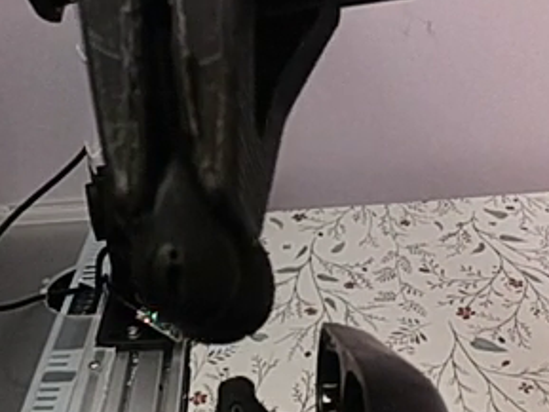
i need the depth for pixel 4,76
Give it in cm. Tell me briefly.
In camera coordinates, pixel 4,76 has a depth of 74.0 centimeters.
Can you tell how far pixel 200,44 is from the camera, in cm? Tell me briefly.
Measured from the camera, pixel 200,44 is 7.8 centimeters away.
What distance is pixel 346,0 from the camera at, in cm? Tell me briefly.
In this image, the depth of pixel 346,0 is roughly 14.5 centimeters.
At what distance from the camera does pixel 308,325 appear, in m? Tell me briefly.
In this image, the depth of pixel 308,325 is roughly 0.567 meters.
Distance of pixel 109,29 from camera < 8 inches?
yes
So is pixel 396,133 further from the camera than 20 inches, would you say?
yes
